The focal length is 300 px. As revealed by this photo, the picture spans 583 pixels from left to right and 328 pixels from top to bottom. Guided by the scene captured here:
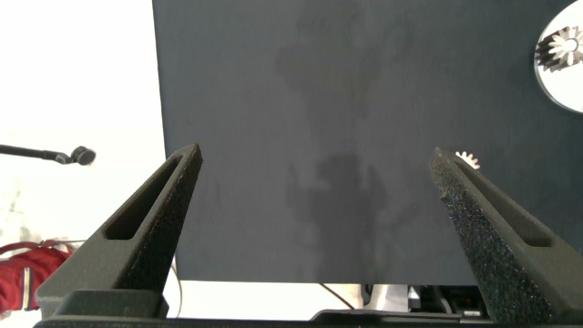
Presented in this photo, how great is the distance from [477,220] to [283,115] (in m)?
0.342

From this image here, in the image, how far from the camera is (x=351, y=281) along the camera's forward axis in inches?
16.34

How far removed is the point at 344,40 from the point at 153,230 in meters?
0.378

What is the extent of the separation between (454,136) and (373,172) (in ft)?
0.369

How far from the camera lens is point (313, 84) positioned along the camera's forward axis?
1.329 ft

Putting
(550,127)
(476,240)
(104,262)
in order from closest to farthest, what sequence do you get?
(104,262) → (476,240) → (550,127)

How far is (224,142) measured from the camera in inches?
17.01

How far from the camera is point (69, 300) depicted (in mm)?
60

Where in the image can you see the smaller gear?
[467, 159]

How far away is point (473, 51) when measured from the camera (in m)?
0.369

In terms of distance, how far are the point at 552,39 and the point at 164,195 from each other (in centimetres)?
43.2

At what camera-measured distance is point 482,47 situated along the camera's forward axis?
367 millimetres

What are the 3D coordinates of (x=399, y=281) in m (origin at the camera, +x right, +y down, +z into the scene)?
(0.148, 0.163, 0.404)

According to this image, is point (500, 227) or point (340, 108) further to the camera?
point (340, 108)

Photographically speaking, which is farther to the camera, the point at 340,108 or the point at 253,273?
the point at 253,273

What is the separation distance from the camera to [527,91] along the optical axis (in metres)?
0.362

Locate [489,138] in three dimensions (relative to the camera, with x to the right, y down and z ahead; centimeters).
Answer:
(25.2, -3.3, 37.3)

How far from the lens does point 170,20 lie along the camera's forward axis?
1.419 ft
